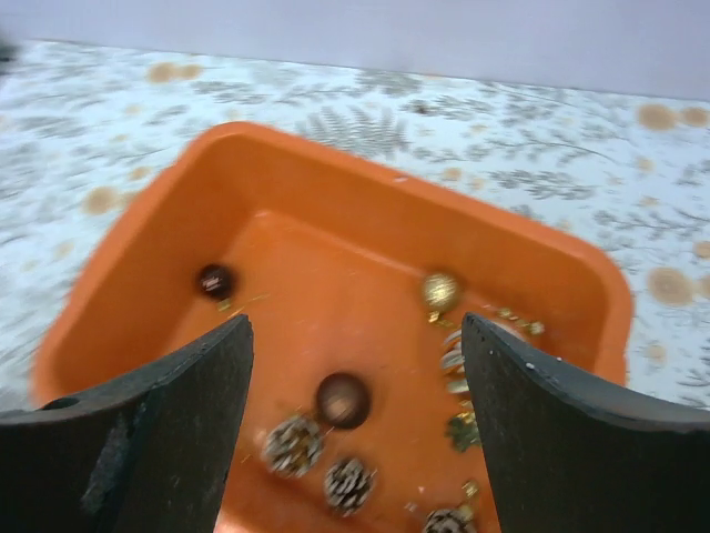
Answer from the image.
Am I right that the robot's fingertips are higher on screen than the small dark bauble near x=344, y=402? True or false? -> True.
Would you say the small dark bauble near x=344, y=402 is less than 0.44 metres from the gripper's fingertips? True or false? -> True.
